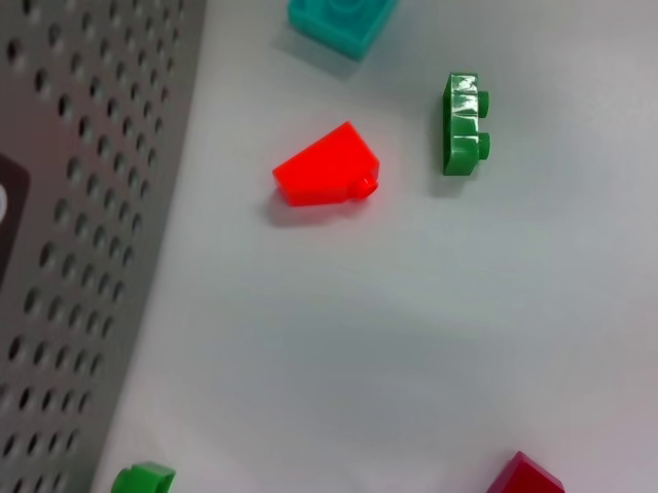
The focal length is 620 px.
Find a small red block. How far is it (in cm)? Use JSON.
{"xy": [336, 169], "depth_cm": 20.8}
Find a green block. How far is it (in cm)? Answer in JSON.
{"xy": [467, 144], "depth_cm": 20.8}
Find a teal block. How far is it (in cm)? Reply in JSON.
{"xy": [348, 26], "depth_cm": 22.7}
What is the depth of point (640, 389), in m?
0.200
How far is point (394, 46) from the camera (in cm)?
23.4
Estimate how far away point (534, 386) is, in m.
0.201
